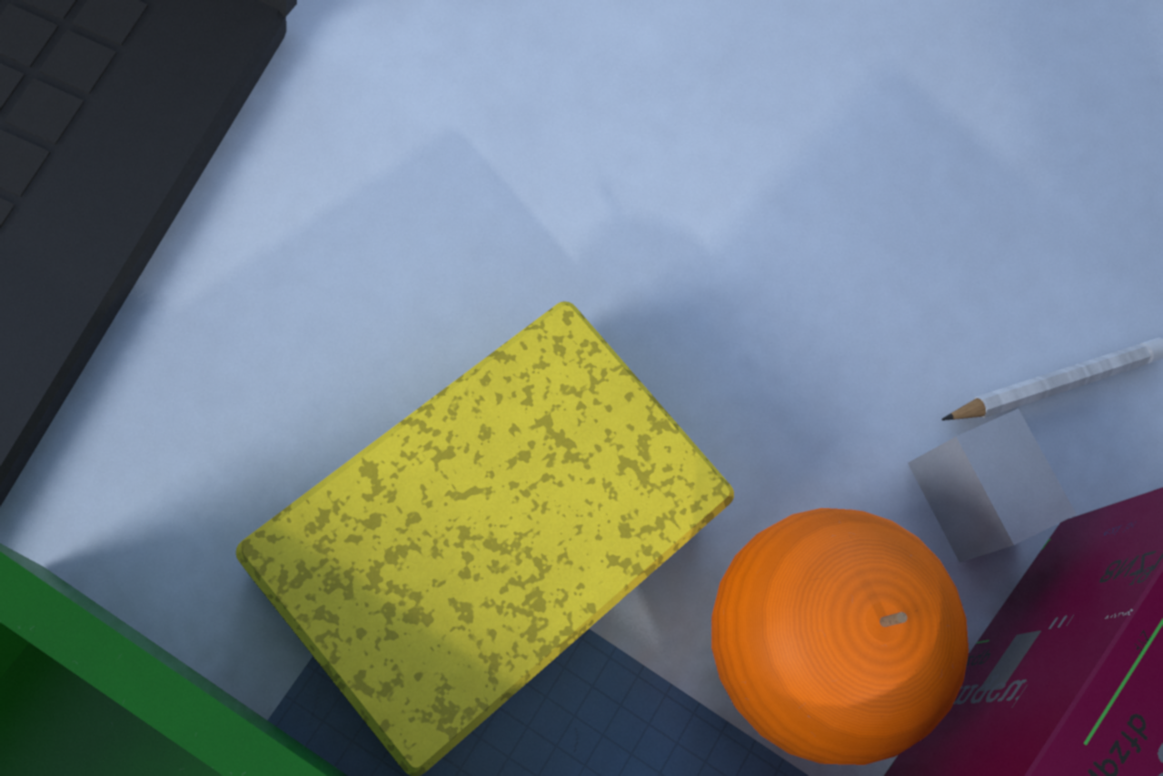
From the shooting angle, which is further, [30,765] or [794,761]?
[794,761]

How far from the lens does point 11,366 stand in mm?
316

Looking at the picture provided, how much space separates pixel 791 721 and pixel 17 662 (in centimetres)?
20.2

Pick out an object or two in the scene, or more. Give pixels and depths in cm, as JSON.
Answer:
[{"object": "sponge", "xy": [484, 534], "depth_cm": 30.0}]

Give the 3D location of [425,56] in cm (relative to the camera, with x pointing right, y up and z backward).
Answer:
(-5.1, 10.9, -37.9)

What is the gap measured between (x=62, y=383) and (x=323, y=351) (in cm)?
7.2

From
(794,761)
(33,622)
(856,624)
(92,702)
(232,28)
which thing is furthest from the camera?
(232,28)

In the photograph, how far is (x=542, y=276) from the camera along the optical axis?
0.363 m

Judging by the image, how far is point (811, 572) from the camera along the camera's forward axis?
0.288 metres

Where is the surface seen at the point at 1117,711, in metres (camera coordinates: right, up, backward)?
(0.126, -0.076, -0.270)

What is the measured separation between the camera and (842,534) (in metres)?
0.295

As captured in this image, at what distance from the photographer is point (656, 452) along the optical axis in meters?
0.314

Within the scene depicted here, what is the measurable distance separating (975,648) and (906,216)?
144 millimetres

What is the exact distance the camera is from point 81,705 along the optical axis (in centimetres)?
30.1

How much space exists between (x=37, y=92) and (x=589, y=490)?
202 mm

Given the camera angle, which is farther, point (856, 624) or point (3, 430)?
point (3, 430)

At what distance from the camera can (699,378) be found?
14.23 inches

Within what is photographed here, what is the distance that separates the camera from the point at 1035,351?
0.385 metres
